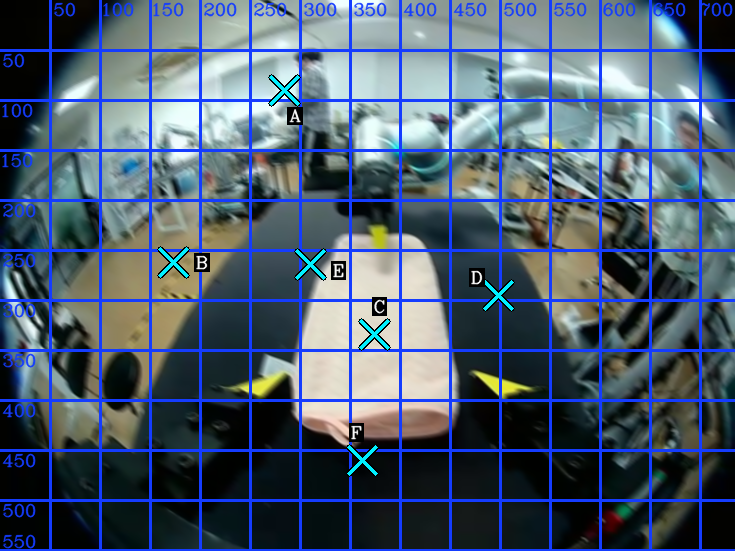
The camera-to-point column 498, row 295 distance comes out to 40.7 cm.
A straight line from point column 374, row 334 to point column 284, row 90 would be 485.8 cm long.
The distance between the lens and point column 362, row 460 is 21.3 cm.
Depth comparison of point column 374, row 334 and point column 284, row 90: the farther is point column 284, row 90.
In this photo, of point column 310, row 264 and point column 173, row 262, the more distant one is point column 173, row 262.
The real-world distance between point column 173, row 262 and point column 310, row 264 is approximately 206.4 cm.
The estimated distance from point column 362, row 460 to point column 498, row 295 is 35.2 cm.
